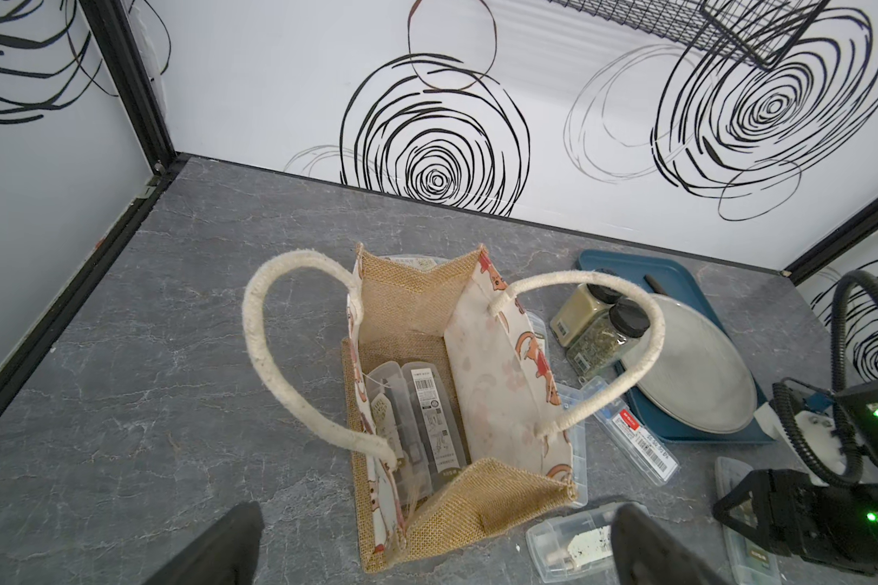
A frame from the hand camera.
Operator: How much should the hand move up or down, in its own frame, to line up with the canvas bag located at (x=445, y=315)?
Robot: Down: 99 millimetres
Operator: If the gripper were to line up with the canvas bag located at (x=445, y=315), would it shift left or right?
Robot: Right
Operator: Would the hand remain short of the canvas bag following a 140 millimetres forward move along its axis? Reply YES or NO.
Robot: YES
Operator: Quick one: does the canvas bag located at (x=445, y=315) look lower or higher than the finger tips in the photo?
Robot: Higher
